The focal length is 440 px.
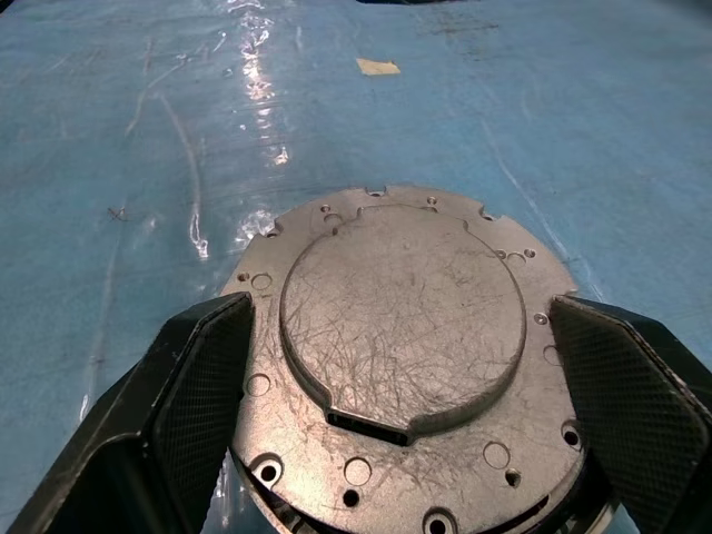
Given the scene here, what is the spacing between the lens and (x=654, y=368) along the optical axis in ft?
0.221

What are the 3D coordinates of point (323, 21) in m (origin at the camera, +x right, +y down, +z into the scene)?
(-0.021, -0.207, 0.358)

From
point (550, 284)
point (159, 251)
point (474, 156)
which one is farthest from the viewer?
point (474, 156)

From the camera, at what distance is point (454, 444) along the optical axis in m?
0.081

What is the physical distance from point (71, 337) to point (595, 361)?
0.151 m

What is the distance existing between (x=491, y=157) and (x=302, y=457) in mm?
188

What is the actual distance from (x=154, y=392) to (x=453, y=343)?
0.057 m

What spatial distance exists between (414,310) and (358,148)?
148 mm

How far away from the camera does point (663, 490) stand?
0.064m

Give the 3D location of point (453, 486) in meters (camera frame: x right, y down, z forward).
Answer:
(0.018, 0.037, 0.076)

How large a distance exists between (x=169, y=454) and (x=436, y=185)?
172 mm

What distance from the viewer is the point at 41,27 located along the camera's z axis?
13.70 inches

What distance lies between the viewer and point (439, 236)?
0.363 feet

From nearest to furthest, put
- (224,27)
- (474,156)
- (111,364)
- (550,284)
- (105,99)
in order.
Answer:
(550,284) < (111,364) < (474,156) < (105,99) < (224,27)

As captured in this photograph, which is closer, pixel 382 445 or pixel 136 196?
pixel 382 445

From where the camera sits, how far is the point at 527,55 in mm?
313

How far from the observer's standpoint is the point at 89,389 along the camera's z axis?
5.18 inches

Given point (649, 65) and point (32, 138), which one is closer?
point (32, 138)

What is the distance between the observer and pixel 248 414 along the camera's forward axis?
0.087 metres

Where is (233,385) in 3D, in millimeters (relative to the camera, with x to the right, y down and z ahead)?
(-23, 22, 86)

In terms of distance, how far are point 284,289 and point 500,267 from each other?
51 mm

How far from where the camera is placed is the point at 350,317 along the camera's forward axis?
95 millimetres

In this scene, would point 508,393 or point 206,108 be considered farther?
point 206,108
